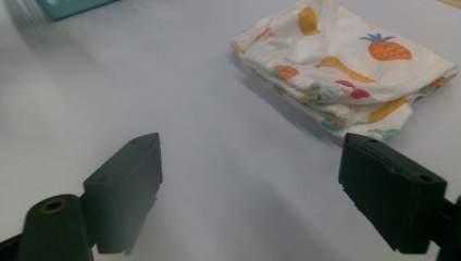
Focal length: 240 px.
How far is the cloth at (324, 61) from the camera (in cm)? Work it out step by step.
True span ≈ 14.5 cm
Endpoints: (253, 23), (412, 108)
Span in pixels = √((412 − 253)² + (108 − 23)²) = 180 px
Distance from the camera = focal length × true span ÷ span in pixels = 240 × 14.5 ÷ 180 = 19.3 cm
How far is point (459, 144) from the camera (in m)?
0.165
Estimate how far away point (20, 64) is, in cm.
23.3
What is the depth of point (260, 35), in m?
0.199
